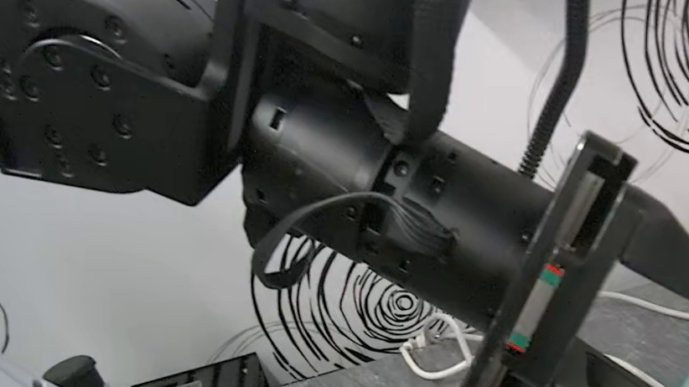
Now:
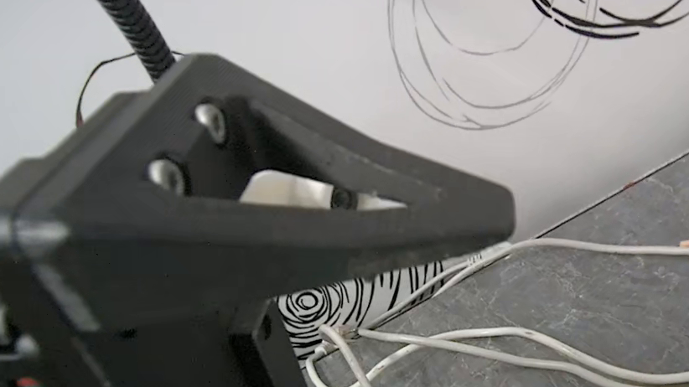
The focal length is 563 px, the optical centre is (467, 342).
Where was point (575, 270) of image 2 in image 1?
[639, 322]
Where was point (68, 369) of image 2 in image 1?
moved
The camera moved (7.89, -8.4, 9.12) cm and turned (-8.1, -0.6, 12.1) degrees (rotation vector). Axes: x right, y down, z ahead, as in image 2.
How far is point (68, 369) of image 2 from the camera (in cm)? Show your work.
In image 1: it moved, so can't triangulate
Depth by eye ≈ 10.1 cm
